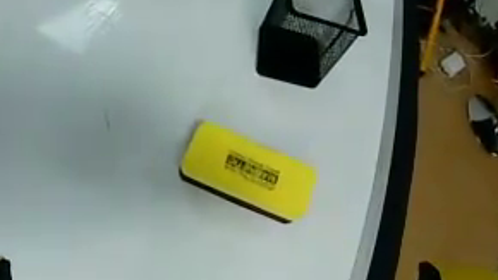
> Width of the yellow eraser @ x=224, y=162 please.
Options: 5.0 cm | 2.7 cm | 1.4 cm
5.0 cm
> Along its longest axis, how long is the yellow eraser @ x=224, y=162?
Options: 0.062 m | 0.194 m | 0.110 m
0.110 m
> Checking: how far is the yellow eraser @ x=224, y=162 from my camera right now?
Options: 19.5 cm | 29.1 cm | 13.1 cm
29.1 cm
